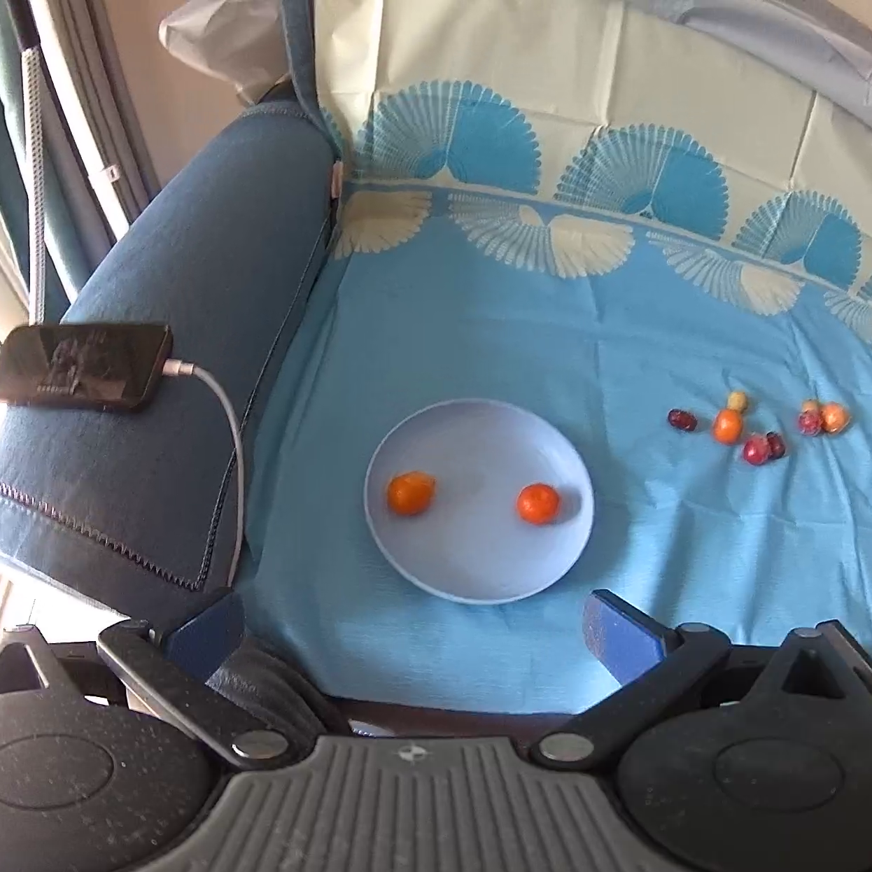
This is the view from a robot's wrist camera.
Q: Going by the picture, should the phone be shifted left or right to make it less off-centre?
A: right
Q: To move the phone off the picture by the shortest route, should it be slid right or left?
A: left
